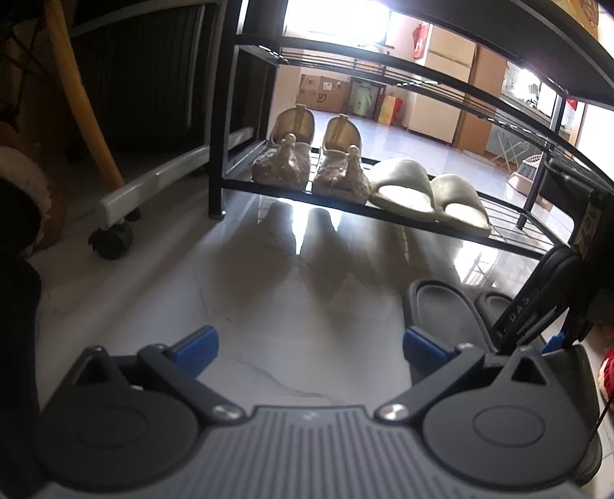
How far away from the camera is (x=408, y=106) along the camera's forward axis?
90.05 inches

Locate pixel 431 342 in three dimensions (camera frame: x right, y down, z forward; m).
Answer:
(0.052, 0.034, 0.109)

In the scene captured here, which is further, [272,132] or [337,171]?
[272,132]

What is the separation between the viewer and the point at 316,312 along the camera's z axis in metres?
0.275

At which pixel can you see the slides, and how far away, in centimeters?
(441,311), 26.8 centimeters

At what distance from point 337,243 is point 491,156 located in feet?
8.598

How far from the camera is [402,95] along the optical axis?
2401 mm

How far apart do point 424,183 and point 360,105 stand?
100.83 inches

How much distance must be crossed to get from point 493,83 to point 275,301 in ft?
9.322

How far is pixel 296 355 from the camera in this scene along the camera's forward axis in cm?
22.9

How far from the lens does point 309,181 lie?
37.7 cm

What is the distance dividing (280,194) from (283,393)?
24.8cm

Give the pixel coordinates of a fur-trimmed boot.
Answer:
[19, 180]

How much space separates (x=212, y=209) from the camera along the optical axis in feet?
1.252

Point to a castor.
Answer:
(111, 242)

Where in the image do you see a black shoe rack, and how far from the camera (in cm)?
[384, 209], 37.5 cm

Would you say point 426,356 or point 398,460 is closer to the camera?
point 398,460

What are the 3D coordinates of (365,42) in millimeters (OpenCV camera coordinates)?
(587, -2249, 2269)

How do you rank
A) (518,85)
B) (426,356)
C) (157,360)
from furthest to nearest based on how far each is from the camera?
1. (518,85)
2. (426,356)
3. (157,360)

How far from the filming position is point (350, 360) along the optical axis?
0.765 ft

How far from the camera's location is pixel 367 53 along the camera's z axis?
0.853 ft
